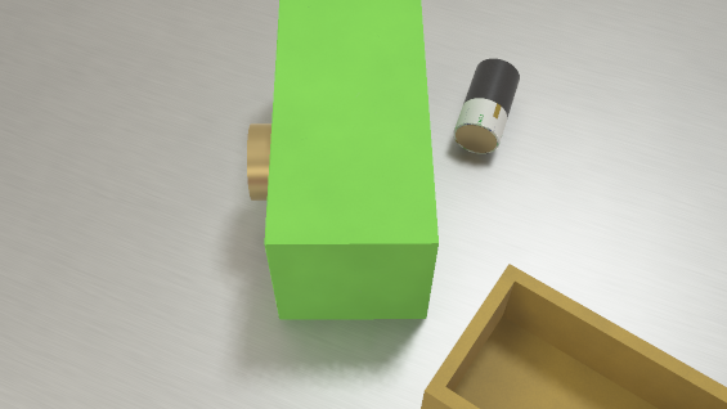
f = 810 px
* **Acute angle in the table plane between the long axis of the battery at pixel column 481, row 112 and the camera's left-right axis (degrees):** 71
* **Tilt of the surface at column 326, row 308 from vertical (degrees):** 0
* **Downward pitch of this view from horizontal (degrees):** 58
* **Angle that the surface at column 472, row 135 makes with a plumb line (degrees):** 0
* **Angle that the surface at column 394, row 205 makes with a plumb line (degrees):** 90
